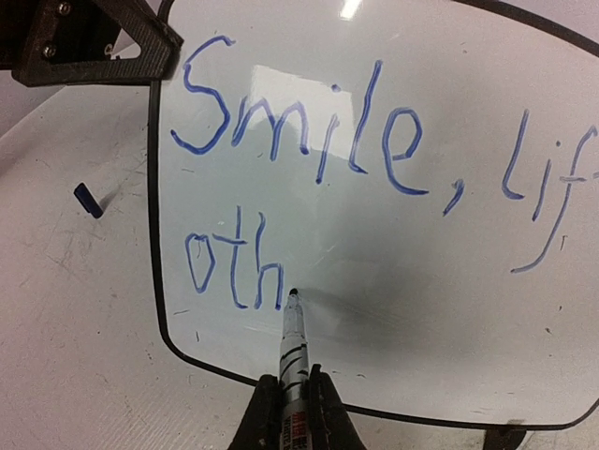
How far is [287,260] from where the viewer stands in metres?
0.14

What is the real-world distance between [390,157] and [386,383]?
0.12m

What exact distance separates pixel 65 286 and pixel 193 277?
0.17 m

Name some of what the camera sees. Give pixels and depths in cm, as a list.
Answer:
- marker (297, 342): 10.7 cm

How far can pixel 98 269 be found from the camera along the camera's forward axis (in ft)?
0.80

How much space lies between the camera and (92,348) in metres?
0.20

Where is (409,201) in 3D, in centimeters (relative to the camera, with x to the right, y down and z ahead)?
(4.5, -1.0, 11.9)

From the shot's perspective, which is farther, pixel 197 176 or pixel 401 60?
pixel 197 176

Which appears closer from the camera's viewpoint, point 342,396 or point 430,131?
point 430,131

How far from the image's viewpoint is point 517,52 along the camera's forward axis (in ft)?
0.29

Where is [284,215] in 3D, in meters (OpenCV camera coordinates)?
(-0.003, -0.005, 0.134)

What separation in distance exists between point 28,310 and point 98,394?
0.373ft

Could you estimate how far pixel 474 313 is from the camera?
0.421 feet

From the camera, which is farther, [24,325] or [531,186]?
[24,325]

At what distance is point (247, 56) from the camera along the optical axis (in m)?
0.12

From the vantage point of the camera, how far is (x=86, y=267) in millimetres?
245

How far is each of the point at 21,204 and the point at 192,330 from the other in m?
0.30

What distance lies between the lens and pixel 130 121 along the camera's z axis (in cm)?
36.8
